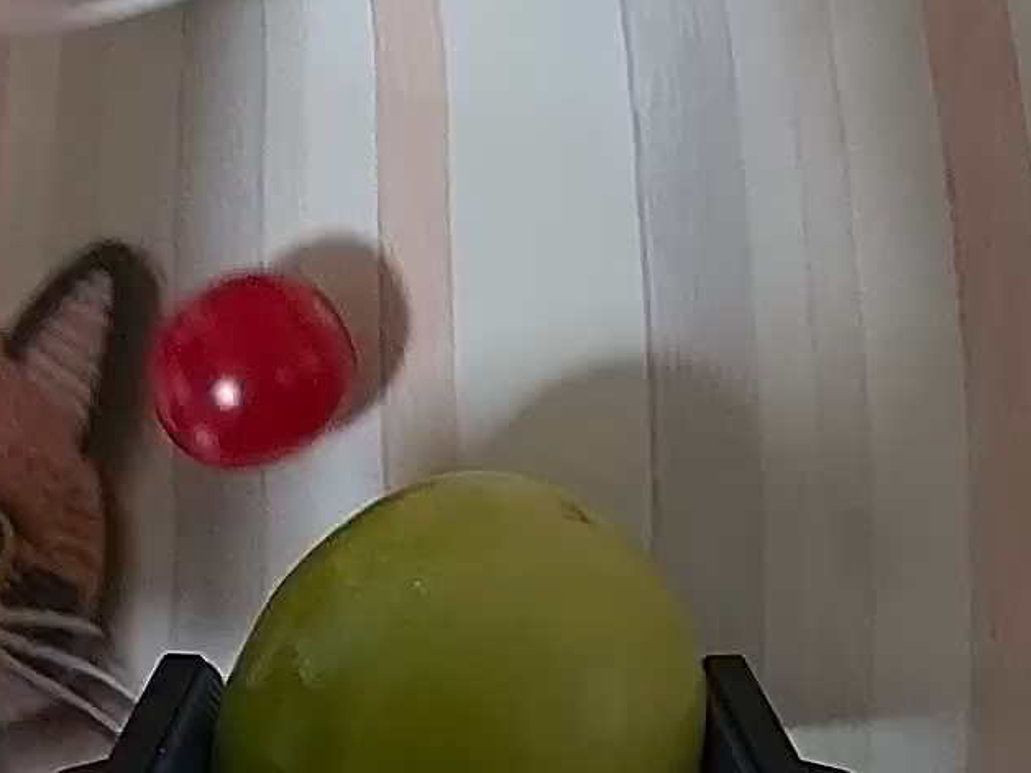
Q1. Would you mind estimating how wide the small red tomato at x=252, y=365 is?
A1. 3.0 cm

